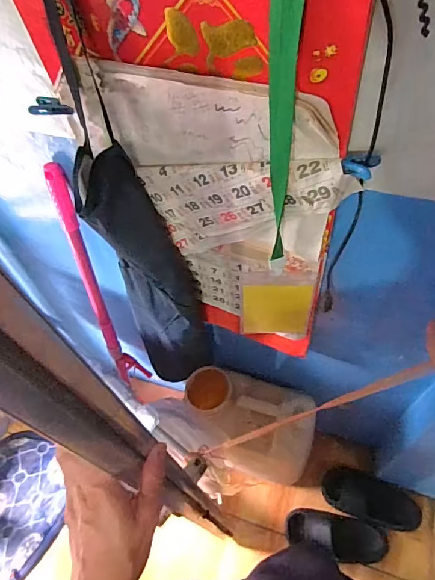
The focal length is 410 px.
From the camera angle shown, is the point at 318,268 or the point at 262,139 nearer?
the point at 262,139

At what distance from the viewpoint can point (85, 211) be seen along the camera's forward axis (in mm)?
559

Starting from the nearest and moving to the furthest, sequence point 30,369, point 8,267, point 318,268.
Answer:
point 30,369
point 318,268
point 8,267

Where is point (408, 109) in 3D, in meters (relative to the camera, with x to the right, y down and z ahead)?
(0.185, -0.175, 0.381)

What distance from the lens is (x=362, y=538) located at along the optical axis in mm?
1131

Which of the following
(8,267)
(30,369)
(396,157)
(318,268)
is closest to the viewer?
(30,369)

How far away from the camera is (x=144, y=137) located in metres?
0.53

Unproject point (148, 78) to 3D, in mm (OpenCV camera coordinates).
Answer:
(-74, -228, 439)

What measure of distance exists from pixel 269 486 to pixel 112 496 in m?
1.08

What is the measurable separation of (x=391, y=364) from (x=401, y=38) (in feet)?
2.05

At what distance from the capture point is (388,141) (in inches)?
16.43

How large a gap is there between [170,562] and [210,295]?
0.82m

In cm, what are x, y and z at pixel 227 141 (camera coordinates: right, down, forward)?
(1.3, -17.5, 47.7)

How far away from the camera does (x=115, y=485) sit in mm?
347

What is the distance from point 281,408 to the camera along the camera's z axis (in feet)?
3.26

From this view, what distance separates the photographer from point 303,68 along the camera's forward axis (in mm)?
368

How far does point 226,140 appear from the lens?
47.6cm

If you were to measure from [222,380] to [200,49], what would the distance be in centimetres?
78.4

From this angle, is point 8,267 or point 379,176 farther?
point 8,267

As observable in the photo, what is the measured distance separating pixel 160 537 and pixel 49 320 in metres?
0.66

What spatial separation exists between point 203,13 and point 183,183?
208 mm

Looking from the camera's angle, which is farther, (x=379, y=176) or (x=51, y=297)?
(x=51, y=297)

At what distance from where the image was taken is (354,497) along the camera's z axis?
115.8 cm
